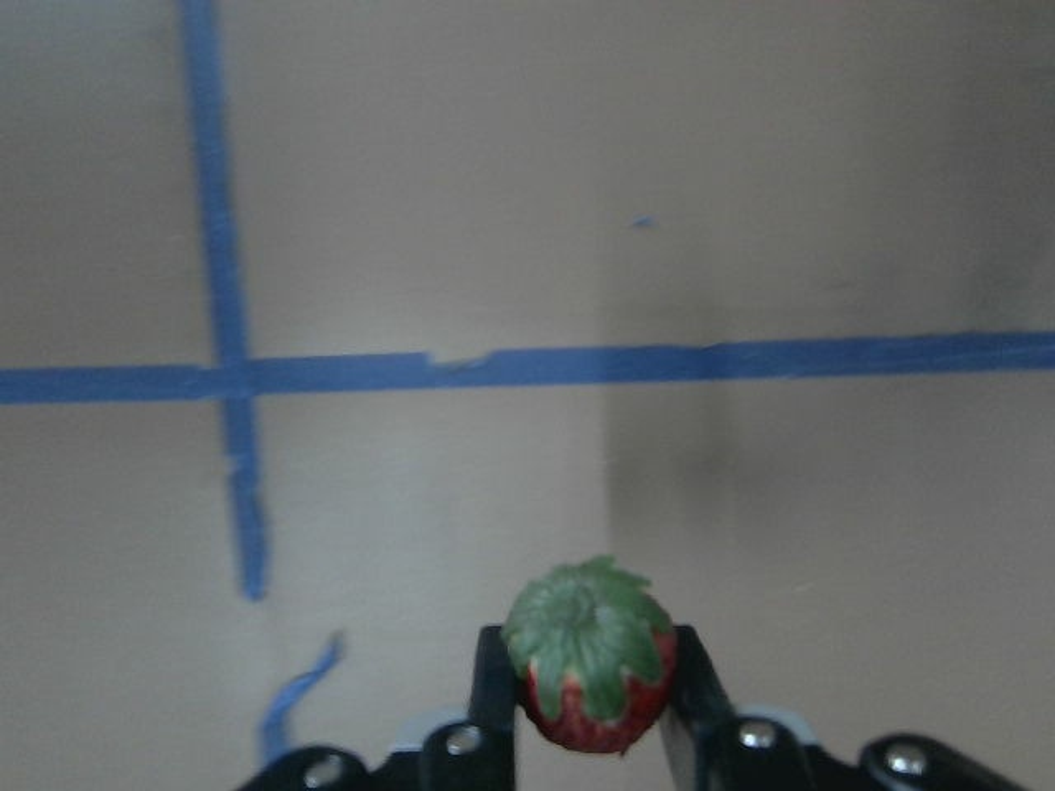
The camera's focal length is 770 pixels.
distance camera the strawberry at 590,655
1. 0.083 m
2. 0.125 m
2.
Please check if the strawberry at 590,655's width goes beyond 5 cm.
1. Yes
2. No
2.
